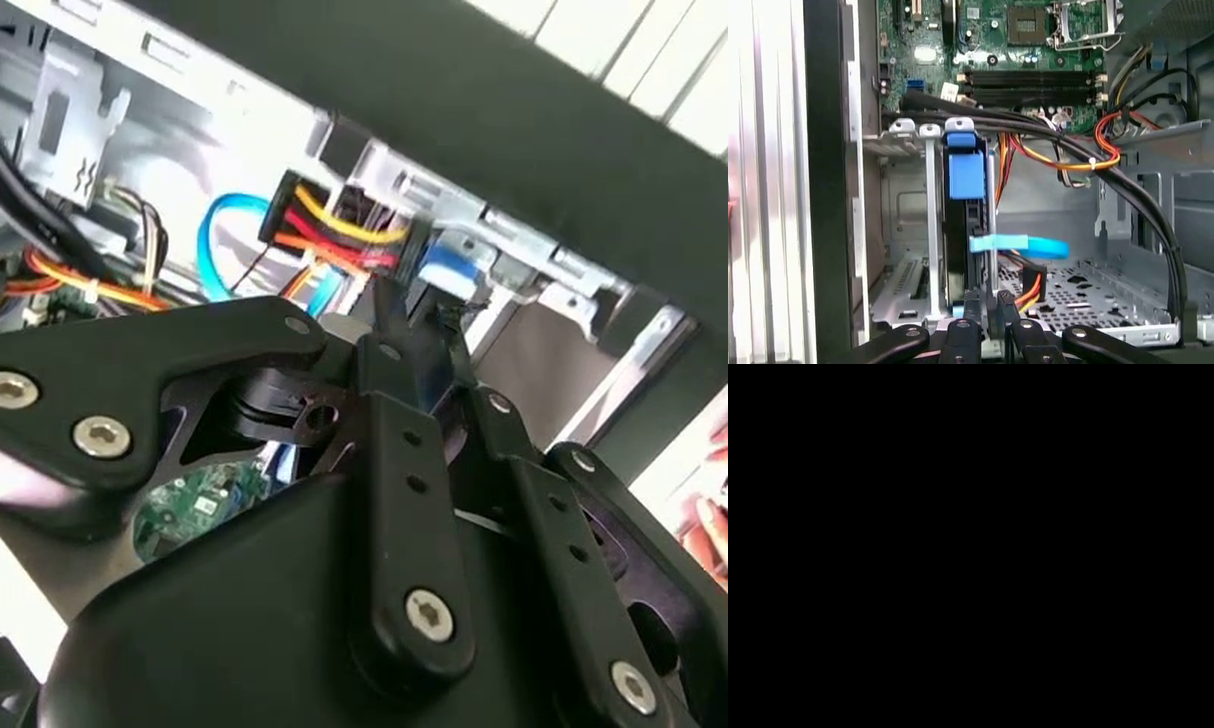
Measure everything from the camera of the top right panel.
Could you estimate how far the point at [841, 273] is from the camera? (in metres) 0.161 m
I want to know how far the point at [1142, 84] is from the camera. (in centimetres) 31.7 cm
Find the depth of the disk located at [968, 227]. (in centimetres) 18.7 cm
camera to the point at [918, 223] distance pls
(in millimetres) 332 mm
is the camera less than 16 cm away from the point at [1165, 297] No
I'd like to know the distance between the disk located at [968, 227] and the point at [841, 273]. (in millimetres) 76 mm
